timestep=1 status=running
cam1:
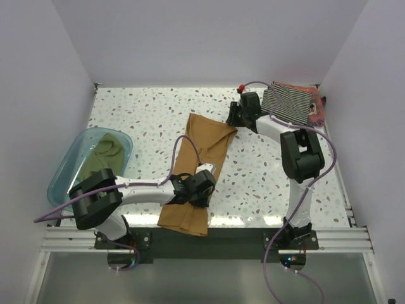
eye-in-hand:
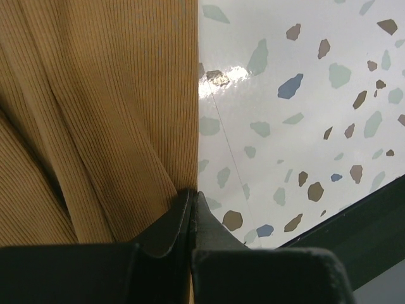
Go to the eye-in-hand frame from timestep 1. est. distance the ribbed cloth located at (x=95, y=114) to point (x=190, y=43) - 5.8 centimeters
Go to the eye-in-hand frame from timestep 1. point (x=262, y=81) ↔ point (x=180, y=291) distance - 11.7 centimeters
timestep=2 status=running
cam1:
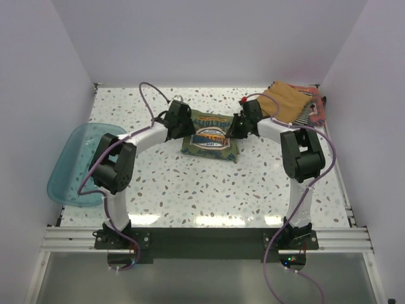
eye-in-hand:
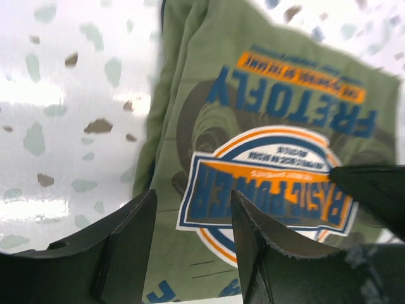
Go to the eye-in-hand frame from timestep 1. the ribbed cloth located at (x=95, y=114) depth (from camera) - 11.8 centimeters
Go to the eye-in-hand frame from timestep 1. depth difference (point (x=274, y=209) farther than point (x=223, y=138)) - 3.6 centimeters
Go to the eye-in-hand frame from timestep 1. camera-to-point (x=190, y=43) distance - 11.9 centimeters
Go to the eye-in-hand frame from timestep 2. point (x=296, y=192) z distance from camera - 22.4 centimeters
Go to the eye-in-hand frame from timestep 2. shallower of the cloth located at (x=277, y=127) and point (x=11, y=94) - Point (x=11, y=94)
